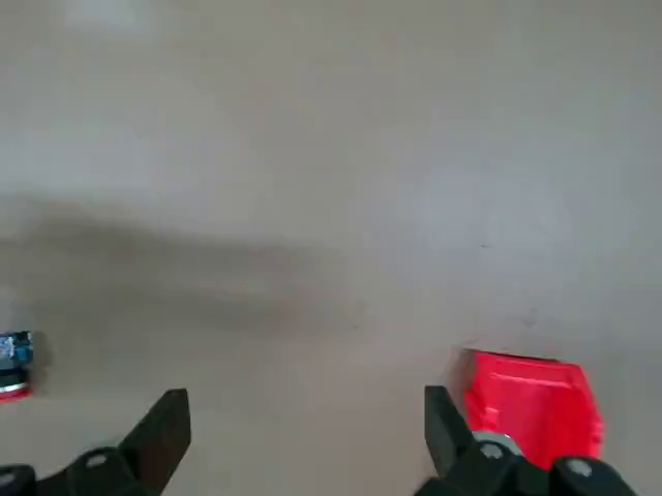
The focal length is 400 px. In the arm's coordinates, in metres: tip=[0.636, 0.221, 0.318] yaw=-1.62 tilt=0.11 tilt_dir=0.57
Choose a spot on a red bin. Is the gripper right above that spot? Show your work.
Red bin: at (533, 403)
Spot straight below the gripper: (343, 290)
Gap right in the image: about 0.214 m
Gap up in the image: about -0.128 m
Image right, in the arm's axes = (cos(yaw), sin(yaw)) = (cos(-1.62), sin(-1.62)) = (-0.049, -0.999)
Image up, in the arm's axes = (-sin(yaw), cos(yaw)) = (0.999, -0.049)
Move = gap right * image right + gap up * image up = 0.214 * (-0.049, -0.999) + (-0.128) * (0.999, -0.049) = (-0.138, -0.208) m
Target = tip + move = (0.636, 0.221) + (-0.138, -0.208) = (0.498, 0.013) m
Distance to move = sqrt((-0.138)^2 + (-0.208)^2) = 0.250 m
Lined up (within 0.02 m)? 0.250 >= 0.02, so no
